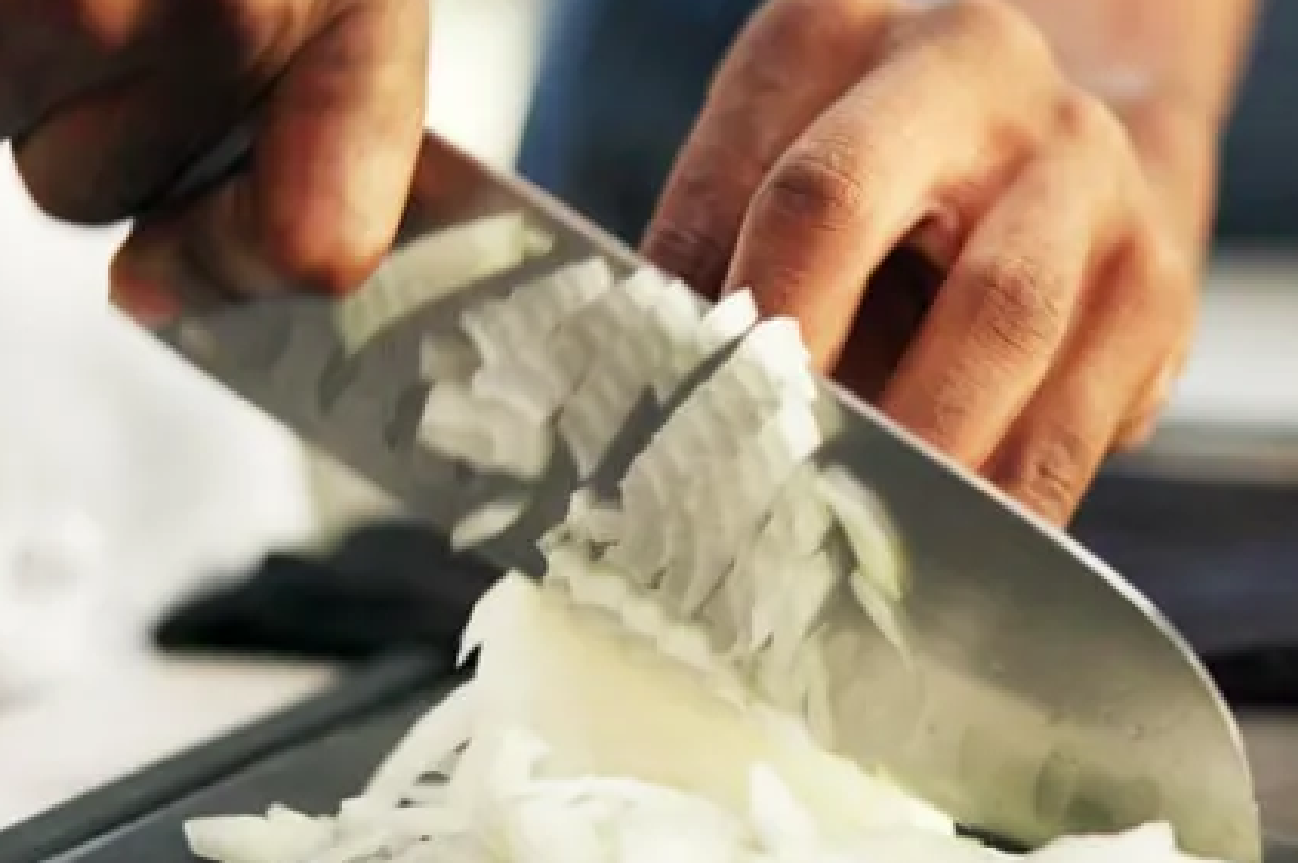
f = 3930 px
### teleop here, will the chef's knife at (978,562) fit between the pads at 2 cm open?
A. No
B. Yes
A. No

